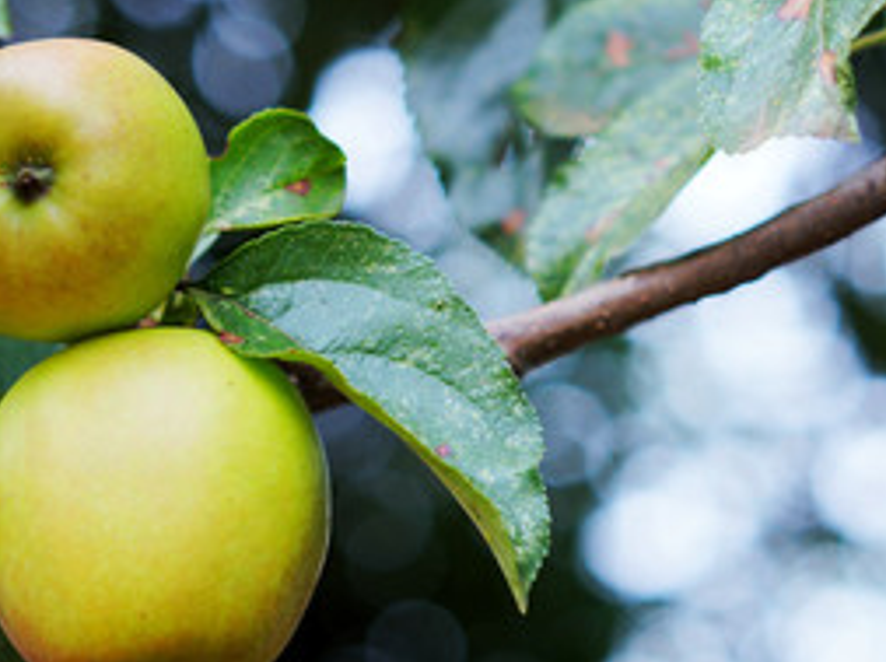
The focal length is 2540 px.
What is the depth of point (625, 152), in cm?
56.5
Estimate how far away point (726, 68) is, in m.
0.48
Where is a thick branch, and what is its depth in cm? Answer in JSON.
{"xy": [824, 211], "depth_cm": 51.0}
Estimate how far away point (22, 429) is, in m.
0.47
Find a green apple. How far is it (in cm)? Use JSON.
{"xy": [148, 516], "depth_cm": 45.0}
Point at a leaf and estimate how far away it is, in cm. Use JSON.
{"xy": [397, 366], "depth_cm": 47.2}
